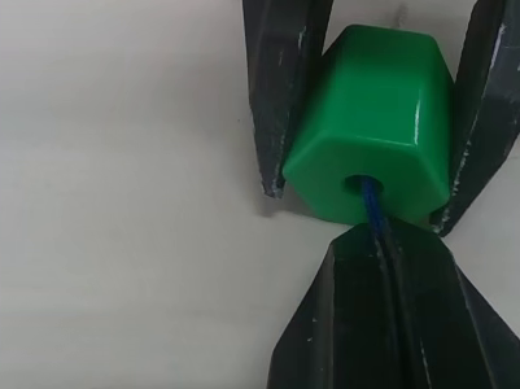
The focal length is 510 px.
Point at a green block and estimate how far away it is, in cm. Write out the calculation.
Location: (375, 121)
Edge pixels: (302, 123), (447, 127)
Span in pixels = √((447 − 302)² + (127 − 123)²) = 145 px
True span ≈ 2.7 cm
Distance from the camera = focal length × true span ÷ span in pixels = 510 × 2.7 ÷ 145 = 9.5 cm
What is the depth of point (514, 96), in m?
0.088
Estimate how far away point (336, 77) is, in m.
0.094
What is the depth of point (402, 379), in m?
0.060
